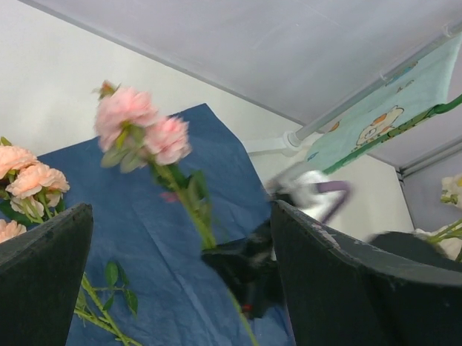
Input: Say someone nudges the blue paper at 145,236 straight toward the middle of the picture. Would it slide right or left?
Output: Right.
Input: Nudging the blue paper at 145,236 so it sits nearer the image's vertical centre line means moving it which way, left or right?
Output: Right.
